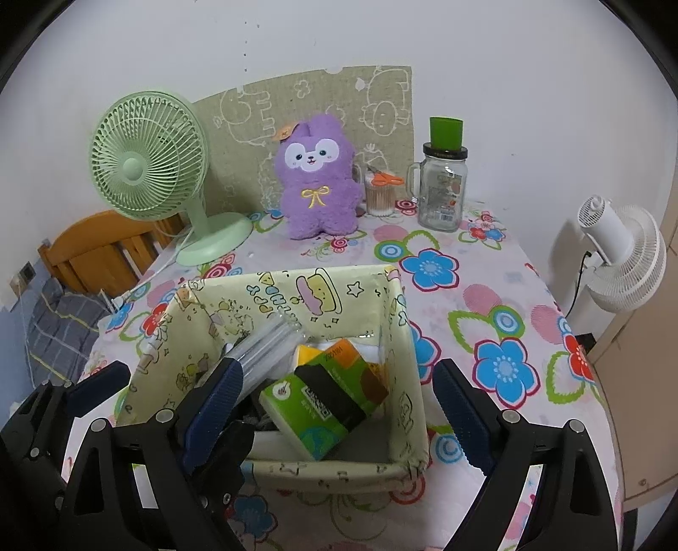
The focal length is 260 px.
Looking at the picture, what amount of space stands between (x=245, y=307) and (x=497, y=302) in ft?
0.944

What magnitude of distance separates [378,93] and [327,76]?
9.8 cm

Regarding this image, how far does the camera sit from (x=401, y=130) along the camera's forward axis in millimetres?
418

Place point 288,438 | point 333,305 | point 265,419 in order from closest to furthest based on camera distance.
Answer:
point 288,438 < point 265,419 < point 333,305

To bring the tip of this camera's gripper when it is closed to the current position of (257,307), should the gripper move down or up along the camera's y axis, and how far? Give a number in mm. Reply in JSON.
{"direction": "up", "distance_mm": 22}

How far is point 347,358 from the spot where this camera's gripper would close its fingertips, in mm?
43

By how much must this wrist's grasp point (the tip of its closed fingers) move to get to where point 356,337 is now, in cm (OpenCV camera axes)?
(1.7, 0.9, 11.7)

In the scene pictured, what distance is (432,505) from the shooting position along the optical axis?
0.140 meters

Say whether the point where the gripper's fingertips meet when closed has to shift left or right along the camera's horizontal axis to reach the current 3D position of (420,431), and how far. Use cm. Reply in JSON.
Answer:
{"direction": "right", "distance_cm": 3.9}

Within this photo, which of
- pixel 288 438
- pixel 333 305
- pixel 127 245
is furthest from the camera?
pixel 127 245

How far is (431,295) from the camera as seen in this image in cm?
30.5

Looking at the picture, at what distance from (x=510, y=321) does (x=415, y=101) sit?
40.8 cm

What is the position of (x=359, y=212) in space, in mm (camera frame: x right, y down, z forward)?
(43, -145, 470)

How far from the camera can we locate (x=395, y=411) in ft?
0.469

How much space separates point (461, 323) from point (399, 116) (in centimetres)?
38.6

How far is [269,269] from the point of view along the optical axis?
1.254 feet

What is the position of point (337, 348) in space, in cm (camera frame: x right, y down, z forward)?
(0.1, 3.9, 17.3)

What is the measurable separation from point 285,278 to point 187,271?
1.000 feet

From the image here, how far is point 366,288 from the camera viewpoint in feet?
0.690

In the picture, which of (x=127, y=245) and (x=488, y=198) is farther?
(x=127, y=245)

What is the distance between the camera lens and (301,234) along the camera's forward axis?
16.58 inches

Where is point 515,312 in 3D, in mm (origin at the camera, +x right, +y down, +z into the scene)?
(220, 27, 266)

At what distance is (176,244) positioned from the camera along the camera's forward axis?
459mm

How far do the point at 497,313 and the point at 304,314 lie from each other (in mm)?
223

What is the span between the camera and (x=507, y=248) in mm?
358

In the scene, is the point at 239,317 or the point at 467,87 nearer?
the point at 239,317

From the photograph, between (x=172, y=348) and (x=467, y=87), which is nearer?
(x=172, y=348)
